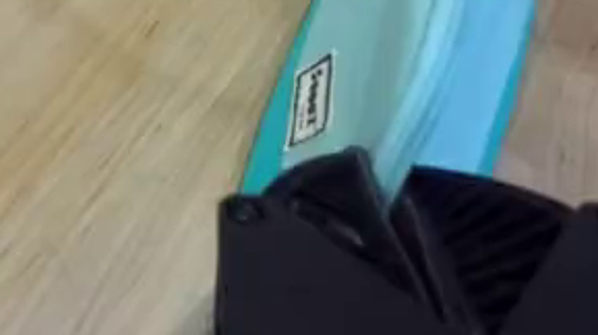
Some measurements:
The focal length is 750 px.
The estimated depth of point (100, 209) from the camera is 10.0 in.
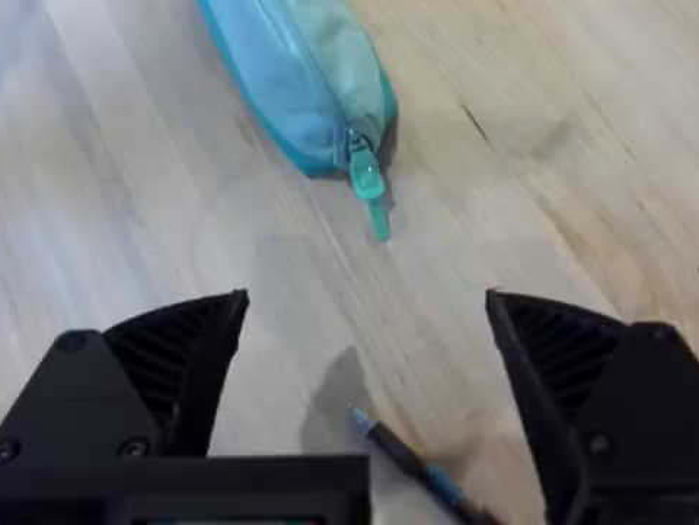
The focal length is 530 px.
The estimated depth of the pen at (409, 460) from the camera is 11.6 in.
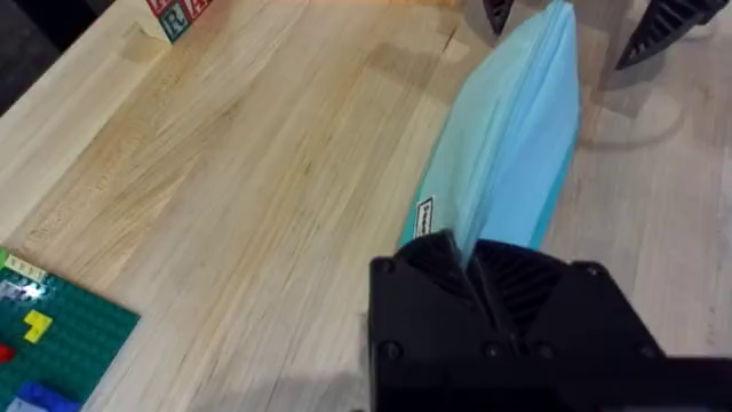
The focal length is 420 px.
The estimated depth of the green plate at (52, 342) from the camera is 10.3 in.
